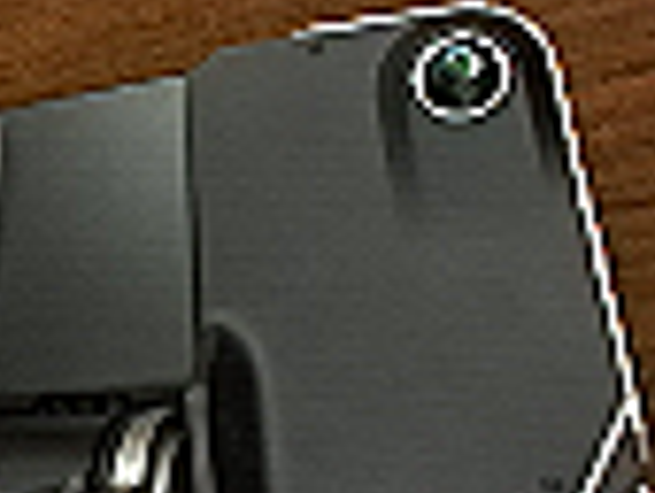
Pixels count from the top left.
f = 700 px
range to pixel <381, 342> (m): 0.418
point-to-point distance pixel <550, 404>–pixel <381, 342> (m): 0.093
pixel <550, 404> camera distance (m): 0.408
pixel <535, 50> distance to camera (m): 0.434
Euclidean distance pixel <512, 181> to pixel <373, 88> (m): 0.098
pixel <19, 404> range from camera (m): 0.457
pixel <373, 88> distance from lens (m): 0.441
